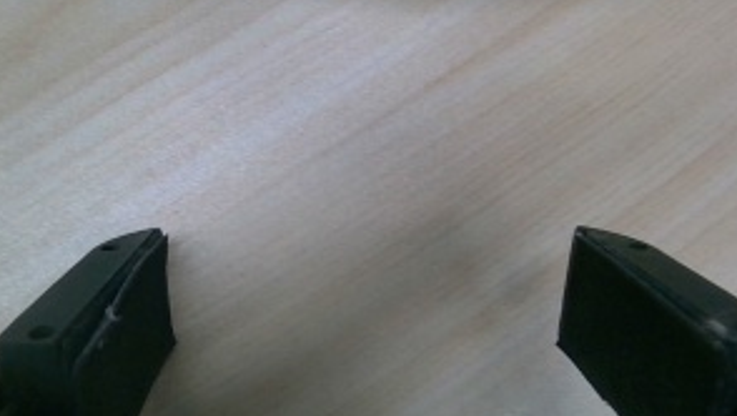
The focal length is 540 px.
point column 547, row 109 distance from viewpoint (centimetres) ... 12.6
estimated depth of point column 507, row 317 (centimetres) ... 11.7
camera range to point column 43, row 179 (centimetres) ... 9.7
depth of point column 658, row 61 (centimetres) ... 13.5
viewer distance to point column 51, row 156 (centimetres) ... 9.8
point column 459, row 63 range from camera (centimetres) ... 12.2
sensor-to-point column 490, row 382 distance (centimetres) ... 11.4
